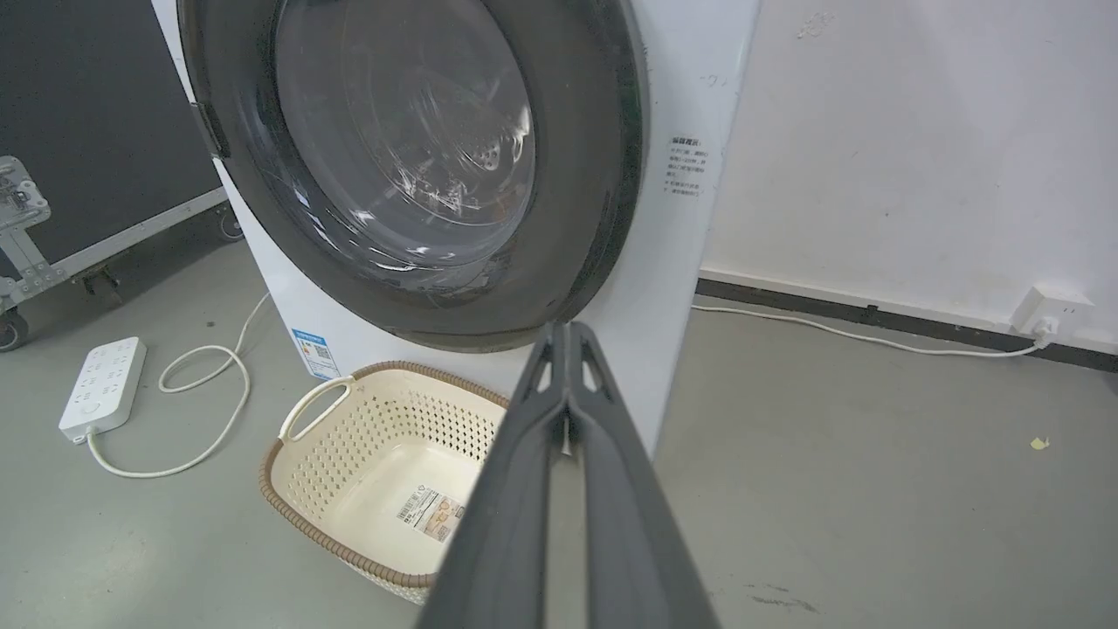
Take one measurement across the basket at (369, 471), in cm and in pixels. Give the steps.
Real size ≈ 26.1 cm
Edges: (334, 553), (416, 364)
Apparent size = sqrt((416 - 334)^2 + (553 - 364)^2) = 206 px
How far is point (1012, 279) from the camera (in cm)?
77.6
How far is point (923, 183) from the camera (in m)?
0.739
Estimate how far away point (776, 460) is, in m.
0.675
